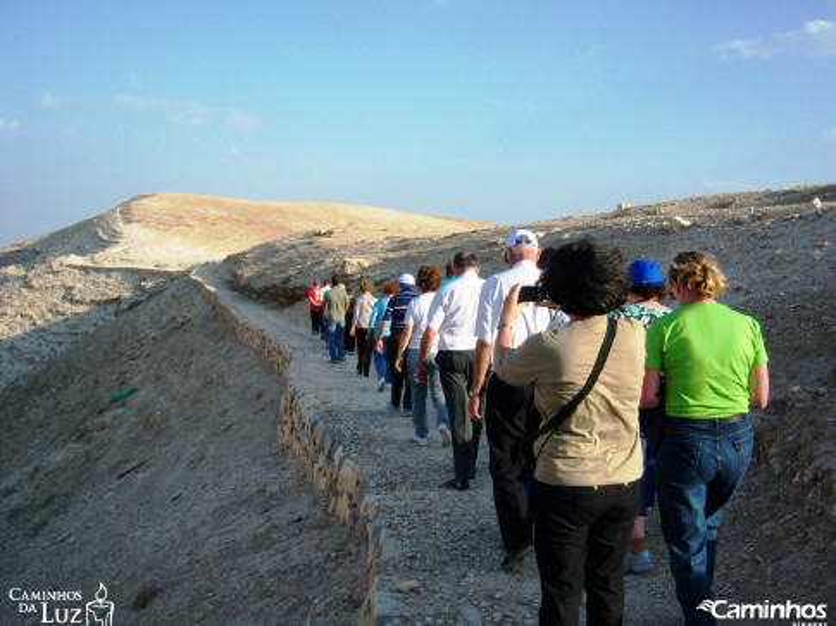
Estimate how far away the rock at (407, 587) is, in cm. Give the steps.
Endpoints: (395, 588), (419, 585)
True size ≈ 13.3 cm
Size in the image = √((419 - 395)² + (588 - 585)²) = 24 px
Focal length ≈ 730 px
Depth = focal length × true size / size in the image = 730 × 13.3 / 24 = 404.5 cm
